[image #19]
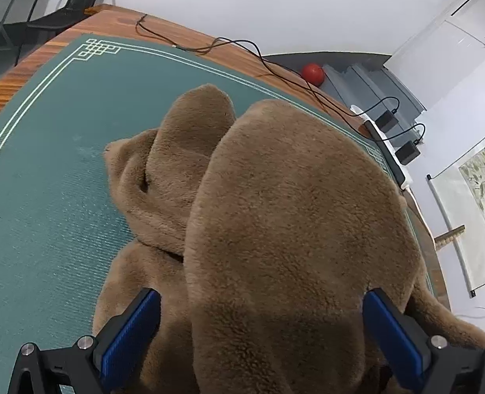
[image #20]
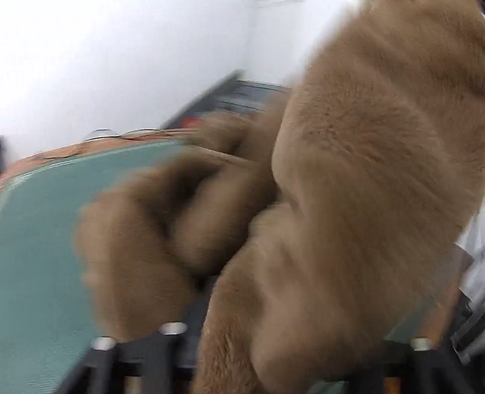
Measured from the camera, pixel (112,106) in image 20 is 180.0 cm away.
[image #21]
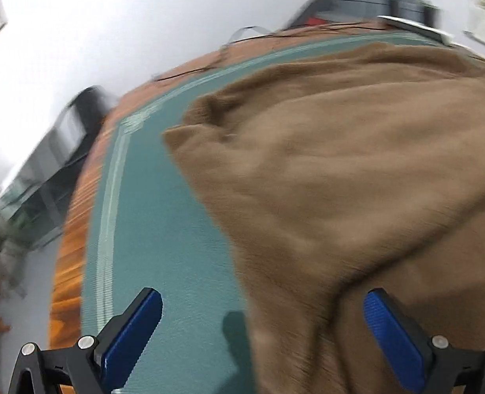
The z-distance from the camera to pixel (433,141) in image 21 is 14.3 cm.
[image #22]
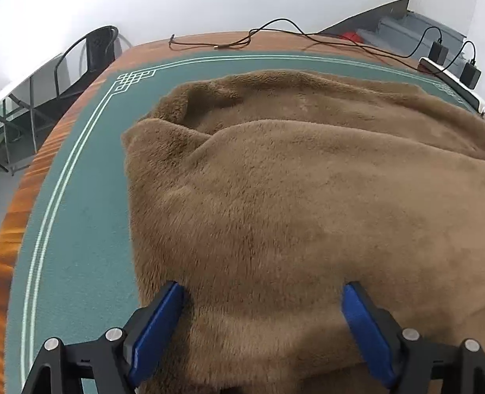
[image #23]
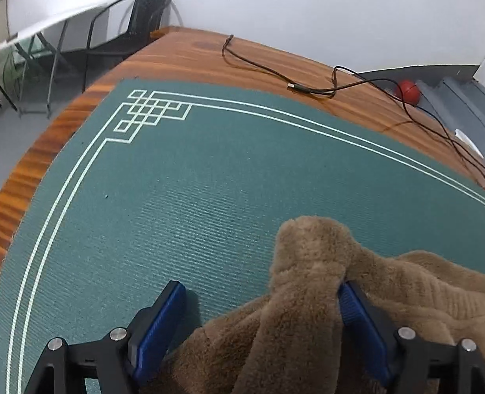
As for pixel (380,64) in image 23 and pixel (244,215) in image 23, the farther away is pixel (380,64) in image 23.
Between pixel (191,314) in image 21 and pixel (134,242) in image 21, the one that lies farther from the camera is pixel (134,242) in image 21.
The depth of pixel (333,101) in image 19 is 64.8 cm.
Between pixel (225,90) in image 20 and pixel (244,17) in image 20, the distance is 88.1 cm.
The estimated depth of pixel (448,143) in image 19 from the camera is 110.8 cm.
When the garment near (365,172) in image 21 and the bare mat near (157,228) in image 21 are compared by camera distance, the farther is the bare mat.
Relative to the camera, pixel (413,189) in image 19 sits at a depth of 130.0 cm.
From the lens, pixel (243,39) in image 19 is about 162.4 cm away.
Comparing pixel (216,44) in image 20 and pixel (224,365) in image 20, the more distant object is pixel (216,44) in image 20.
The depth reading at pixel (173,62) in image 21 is 164.7 cm.
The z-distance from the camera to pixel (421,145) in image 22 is 15.6 cm.
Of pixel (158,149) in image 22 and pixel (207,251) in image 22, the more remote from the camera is pixel (158,149) in image 22.
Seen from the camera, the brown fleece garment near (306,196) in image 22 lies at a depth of 12.9 cm.
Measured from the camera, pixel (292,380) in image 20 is 5.5 cm away.
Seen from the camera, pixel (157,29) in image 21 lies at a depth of 142.0 cm.
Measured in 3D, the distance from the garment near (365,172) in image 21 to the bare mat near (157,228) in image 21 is 17.8 cm.
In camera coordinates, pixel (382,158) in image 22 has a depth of 14.6 cm.
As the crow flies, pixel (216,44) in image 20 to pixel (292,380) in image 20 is 258.1 cm.
